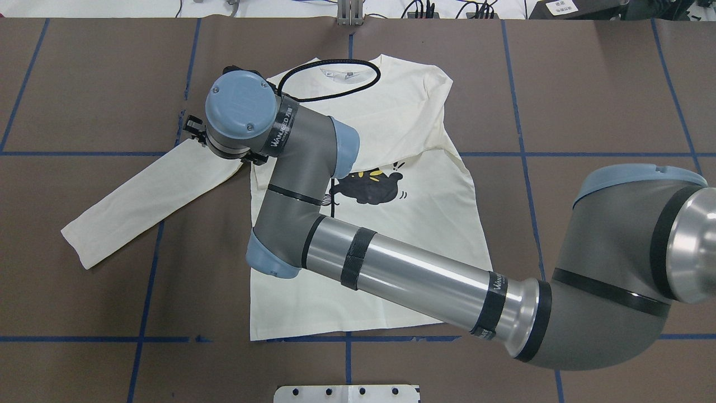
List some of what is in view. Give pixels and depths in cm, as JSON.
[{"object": "aluminium frame post", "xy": [349, 12], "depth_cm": 99.1}, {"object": "black labelled box", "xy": [546, 9], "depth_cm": 111.3}]
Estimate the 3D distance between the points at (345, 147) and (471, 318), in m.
0.254
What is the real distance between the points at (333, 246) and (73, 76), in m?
0.920
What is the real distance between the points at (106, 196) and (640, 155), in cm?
120.5
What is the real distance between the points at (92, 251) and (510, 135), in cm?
95.1
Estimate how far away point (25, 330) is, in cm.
75.6
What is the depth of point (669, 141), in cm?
92.7
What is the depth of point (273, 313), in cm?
77.1
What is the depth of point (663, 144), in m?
0.924
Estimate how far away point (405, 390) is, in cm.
71.5
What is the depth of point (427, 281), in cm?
45.0
